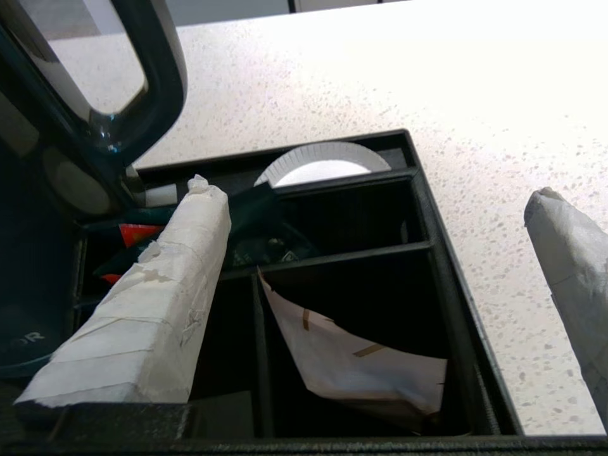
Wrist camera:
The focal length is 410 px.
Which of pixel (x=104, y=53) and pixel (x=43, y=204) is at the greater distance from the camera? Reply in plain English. Pixel (x=104, y=53).
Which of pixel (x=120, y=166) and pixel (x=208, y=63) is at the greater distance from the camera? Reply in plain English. Pixel (x=208, y=63).
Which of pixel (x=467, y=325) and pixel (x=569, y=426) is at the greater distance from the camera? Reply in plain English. Pixel (x=569, y=426).
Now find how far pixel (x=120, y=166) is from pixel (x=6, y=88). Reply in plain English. Around 5.4 centimeters, point to point.
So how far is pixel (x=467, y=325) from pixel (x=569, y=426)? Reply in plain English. Roughly 9.3 centimeters.
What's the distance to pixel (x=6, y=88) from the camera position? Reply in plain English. I'd say 15.9 centimeters.
